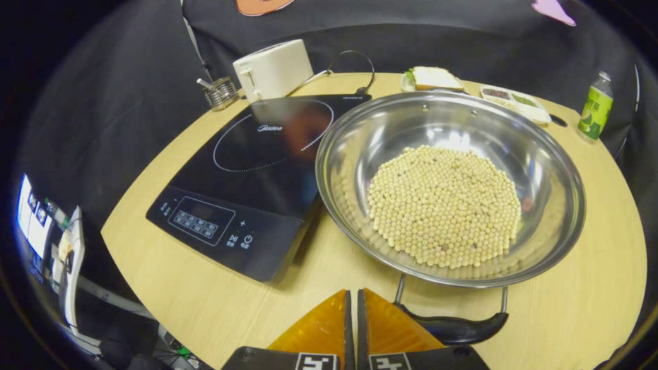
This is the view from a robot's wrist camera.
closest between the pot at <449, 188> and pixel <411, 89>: pot at <449, 188>
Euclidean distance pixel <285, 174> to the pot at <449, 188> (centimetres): 18.8
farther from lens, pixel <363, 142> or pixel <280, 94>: pixel <280, 94>
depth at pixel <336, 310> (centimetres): 10.7
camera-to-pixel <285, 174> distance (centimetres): 25.5
